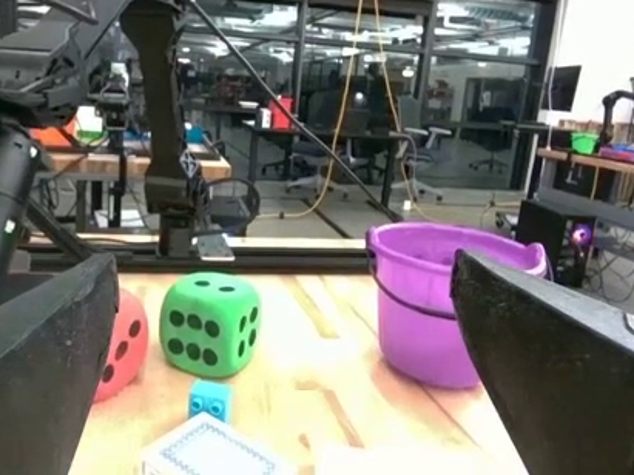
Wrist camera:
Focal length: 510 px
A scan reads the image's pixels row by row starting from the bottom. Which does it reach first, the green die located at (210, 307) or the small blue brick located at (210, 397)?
the small blue brick

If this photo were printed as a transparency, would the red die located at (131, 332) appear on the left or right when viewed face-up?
left

